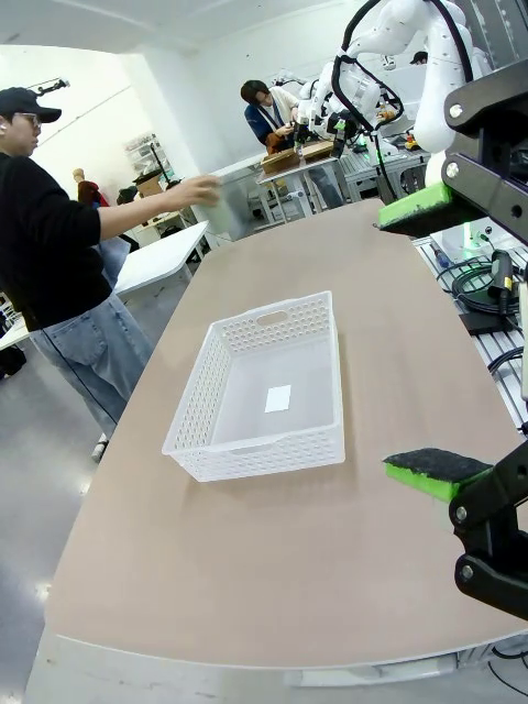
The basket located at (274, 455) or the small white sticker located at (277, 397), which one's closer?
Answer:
The basket is in front.
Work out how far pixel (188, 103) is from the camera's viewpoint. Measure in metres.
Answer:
Somewhere near 4.05 m.
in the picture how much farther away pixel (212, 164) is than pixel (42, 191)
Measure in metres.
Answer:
It's 3.59 m deeper.
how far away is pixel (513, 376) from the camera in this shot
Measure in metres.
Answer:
Maybe 0.59 m.
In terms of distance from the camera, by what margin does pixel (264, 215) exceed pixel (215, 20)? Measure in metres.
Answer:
I'd say 1.49 m.
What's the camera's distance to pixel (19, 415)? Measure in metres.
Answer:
The camera is 2.89 m from pixel (19, 415).
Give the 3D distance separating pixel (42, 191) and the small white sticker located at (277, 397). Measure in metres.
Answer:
About 0.81 m apart.
